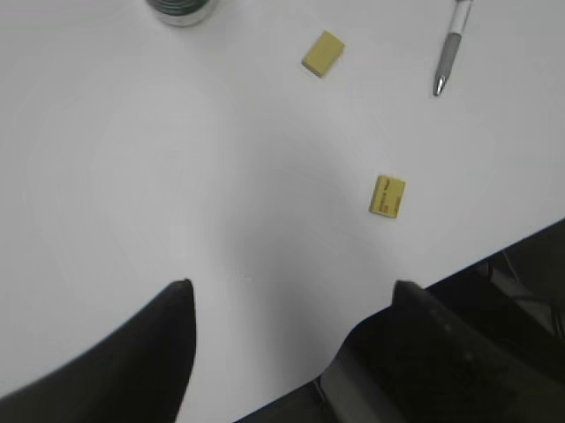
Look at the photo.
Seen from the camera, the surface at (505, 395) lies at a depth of 6.8cm.
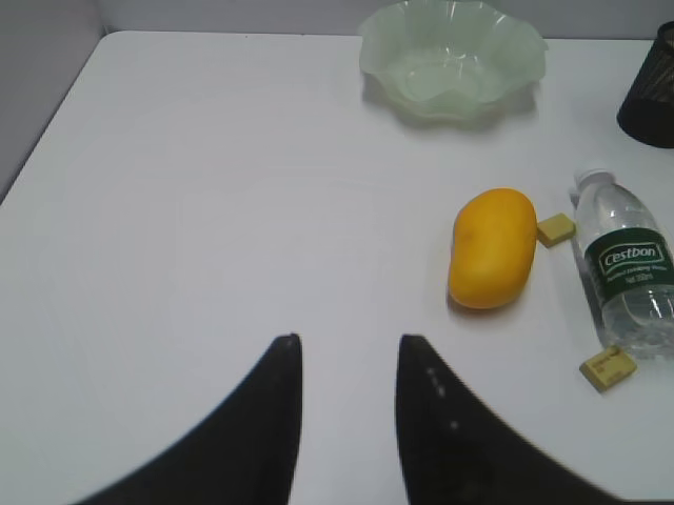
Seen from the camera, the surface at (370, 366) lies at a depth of 37.5cm.
